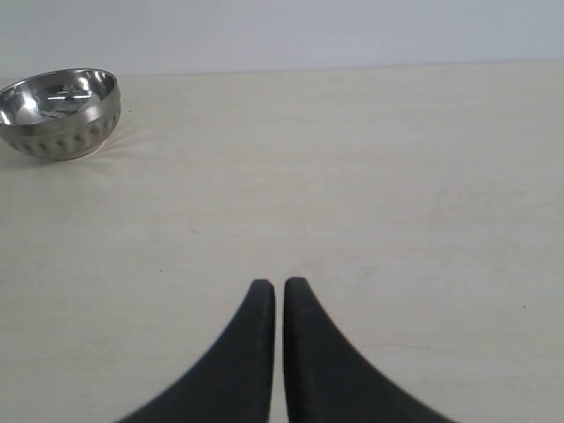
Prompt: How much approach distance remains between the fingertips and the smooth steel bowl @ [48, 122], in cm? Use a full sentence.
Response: Projected onto the approach axis, the distance from the fingertips to the smooth steel bowl @ [48, 122] comes to 31.8 cm.

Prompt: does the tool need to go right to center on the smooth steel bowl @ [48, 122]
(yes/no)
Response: No.

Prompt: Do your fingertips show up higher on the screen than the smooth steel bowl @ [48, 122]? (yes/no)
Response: No.

